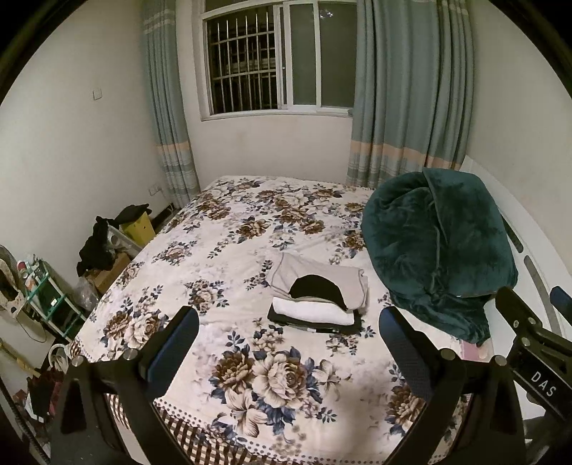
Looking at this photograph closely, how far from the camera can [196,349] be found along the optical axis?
643 mm

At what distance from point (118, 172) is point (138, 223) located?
51.8 centimetres

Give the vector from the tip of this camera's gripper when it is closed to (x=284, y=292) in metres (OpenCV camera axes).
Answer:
(-0.009, 0.109, 0.502)

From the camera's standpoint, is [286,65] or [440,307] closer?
[440,307]

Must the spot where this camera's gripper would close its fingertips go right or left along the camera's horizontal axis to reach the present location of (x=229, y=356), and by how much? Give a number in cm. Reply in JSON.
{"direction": "left", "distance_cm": 19.0}

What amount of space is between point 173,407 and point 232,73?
227.7 cm

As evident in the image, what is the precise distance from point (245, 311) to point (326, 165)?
1297mm

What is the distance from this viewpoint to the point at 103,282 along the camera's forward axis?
1.199 m

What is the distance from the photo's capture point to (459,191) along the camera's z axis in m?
0.743

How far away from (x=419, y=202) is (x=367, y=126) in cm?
73.2

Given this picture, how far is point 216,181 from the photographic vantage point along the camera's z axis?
1643 millimetres

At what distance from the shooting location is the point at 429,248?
758mm

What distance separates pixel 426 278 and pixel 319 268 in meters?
0.444

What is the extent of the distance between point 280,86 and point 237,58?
53.2 cm

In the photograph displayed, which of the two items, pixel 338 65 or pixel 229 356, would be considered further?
pixel 338 65

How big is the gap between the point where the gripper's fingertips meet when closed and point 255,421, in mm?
589

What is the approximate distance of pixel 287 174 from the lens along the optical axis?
5.862 feet

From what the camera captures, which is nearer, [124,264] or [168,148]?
[124,264]

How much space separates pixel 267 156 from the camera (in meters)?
1.739

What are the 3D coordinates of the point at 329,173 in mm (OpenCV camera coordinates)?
(338, -554, 1660)

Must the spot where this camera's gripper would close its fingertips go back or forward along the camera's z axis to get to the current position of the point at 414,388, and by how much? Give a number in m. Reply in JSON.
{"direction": "back", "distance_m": 0.057}

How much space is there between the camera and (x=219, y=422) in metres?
0.459

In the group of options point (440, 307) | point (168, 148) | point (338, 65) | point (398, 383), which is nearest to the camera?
point (398, 383)

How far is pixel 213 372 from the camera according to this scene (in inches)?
23.13

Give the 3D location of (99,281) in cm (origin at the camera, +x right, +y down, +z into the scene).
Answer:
(-140.7, 28.4, 118.1)

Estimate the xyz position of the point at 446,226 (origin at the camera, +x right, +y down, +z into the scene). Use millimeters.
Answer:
(678, -71, 755)

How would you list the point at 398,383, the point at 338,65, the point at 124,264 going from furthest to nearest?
the point at 124,264
the point at 338,65
the point at 398,383
